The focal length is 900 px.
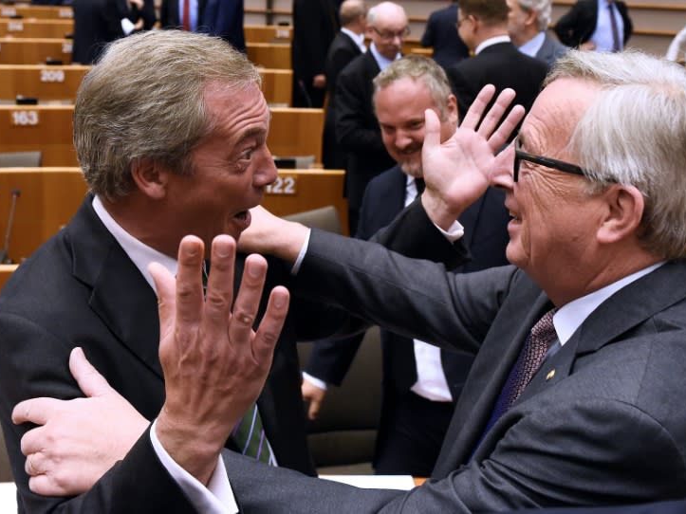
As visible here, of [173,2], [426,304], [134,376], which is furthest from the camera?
[173,2]

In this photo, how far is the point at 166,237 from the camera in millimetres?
1527

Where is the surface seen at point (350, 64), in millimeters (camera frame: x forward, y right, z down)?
(5106, 43, -1086)

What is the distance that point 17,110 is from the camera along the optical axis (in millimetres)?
5482

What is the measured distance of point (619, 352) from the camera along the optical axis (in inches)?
50.0

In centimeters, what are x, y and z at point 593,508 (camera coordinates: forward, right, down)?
(66, 18, 18)

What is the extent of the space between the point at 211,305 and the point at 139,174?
0.47 meters

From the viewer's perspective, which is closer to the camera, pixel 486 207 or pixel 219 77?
pixel 219 77

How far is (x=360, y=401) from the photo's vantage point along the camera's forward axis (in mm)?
3169

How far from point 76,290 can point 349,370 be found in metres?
1.77

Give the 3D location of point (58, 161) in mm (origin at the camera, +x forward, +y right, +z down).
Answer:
(5672, -1793, -600)

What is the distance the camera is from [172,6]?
7.42 m

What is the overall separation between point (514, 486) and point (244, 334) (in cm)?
43

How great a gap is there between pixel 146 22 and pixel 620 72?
27.0 feet

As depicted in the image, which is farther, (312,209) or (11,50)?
(11,50)

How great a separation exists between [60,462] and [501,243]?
1.84 m

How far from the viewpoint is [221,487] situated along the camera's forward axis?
1214 millimetres

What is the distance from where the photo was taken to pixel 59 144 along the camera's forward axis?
5.65 m

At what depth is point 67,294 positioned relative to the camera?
4.68 feet

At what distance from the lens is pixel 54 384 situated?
1329 millimetres

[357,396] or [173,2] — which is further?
[173,2]

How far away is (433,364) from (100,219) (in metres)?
1.47

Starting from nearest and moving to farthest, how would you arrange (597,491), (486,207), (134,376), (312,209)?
(597,491) → (134,376) → (486,207) → (312,209)
